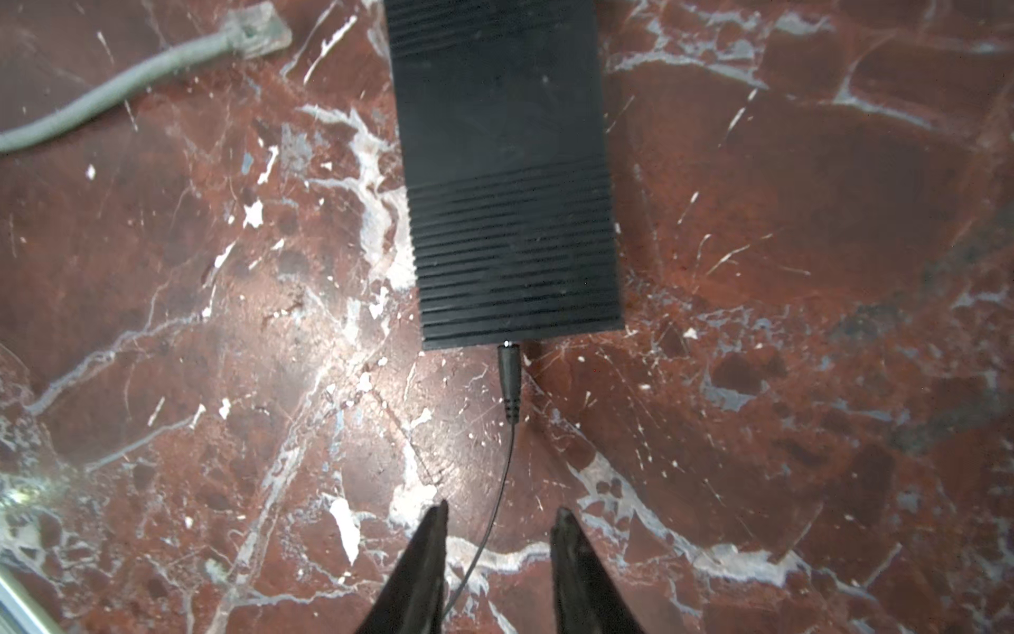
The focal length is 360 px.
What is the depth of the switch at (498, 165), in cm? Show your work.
Actual span ≈ 6.4 cm
Opposite edges: (405, 176), (606, 154)
Span in pixels = sqrt((606 - 405)^2 + (176 - 154)^2) = 202 px
Depth = focal length * actual span / span in pixels = 360 * 6.4 / 202 = 11.4 cm
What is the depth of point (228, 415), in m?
0.161
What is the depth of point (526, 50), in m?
0.110
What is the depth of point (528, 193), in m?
0.112
